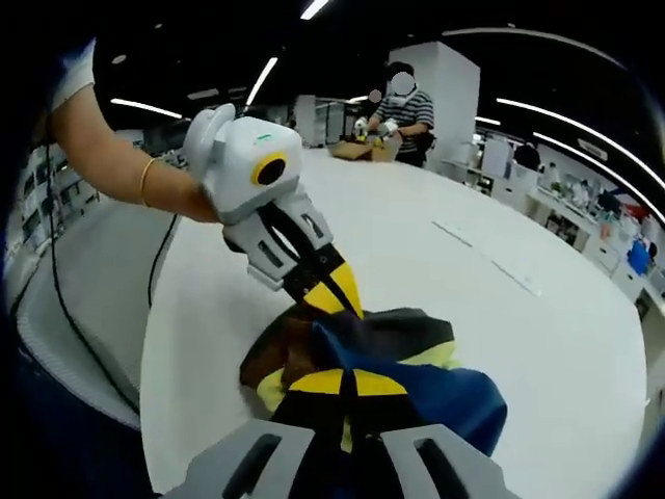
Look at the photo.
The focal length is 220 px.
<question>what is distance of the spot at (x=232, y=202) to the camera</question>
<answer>134 mm</answer>
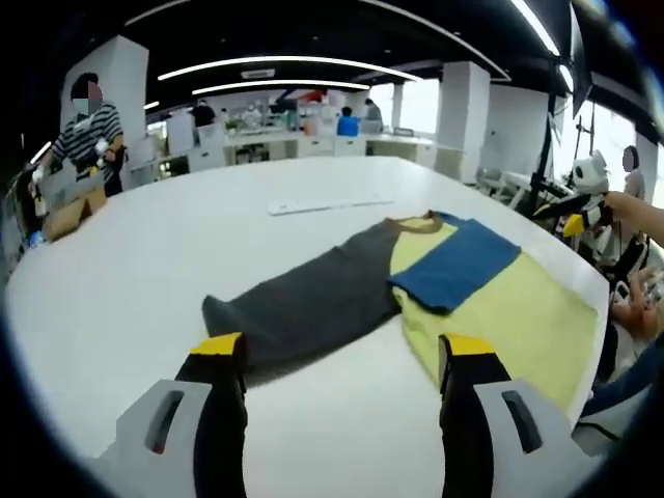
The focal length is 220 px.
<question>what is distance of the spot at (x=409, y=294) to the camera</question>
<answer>257 mm</answer>
